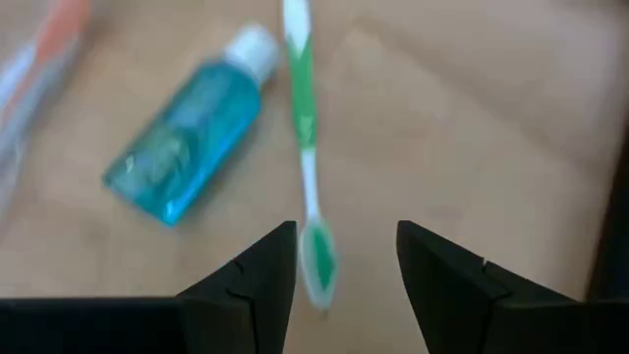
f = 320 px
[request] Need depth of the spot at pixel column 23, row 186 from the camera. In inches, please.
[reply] 5.5
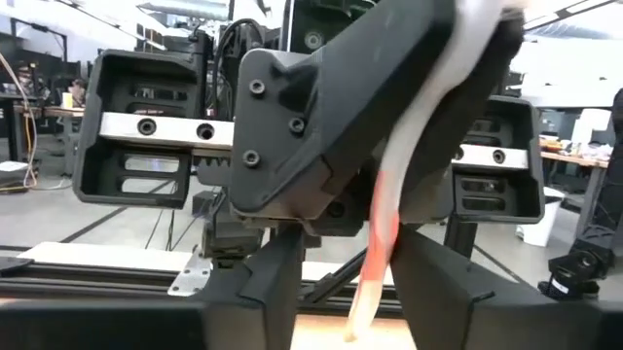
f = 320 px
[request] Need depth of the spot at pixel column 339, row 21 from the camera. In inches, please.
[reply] 5.5
